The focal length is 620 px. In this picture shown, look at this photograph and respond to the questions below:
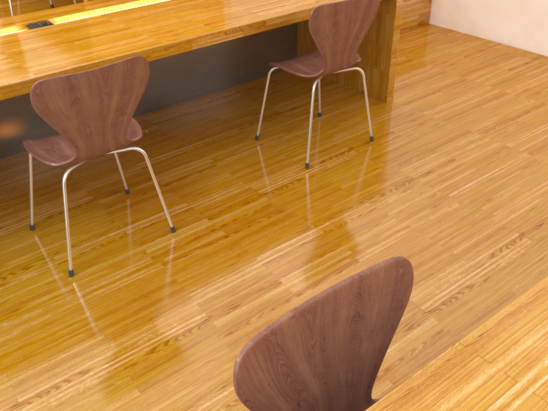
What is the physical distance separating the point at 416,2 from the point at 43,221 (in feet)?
10.0

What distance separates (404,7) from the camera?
13.9 ft

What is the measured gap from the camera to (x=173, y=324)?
6.30 feet

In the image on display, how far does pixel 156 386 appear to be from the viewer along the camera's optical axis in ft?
5.62

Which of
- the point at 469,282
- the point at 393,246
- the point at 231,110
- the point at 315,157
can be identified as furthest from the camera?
the point at 231,110

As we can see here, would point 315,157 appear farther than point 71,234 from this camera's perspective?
Yes

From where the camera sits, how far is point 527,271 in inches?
83.8

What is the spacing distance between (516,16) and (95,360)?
3409 millimetres

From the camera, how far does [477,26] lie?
421 cm

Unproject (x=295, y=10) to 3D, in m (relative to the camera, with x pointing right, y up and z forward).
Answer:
(0.09, 0.83, 2.65)

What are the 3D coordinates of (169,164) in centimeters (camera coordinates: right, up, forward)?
(-47, 19, 278)

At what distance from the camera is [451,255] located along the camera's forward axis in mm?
2205

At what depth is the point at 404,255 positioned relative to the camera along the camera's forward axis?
2.20 metres

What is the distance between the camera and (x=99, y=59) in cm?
217

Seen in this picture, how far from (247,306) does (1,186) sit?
132 centimetres

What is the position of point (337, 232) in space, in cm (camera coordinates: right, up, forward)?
(24, -10, 233)

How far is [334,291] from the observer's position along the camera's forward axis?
3.29 ft

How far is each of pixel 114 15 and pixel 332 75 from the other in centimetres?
138

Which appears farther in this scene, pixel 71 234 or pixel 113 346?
pixel 71 234

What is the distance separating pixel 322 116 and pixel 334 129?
0.16 m

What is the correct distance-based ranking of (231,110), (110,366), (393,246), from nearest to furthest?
(110,366), (393,246), (231,110)

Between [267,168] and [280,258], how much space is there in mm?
650

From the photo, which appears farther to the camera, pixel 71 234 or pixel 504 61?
pixel 504 61
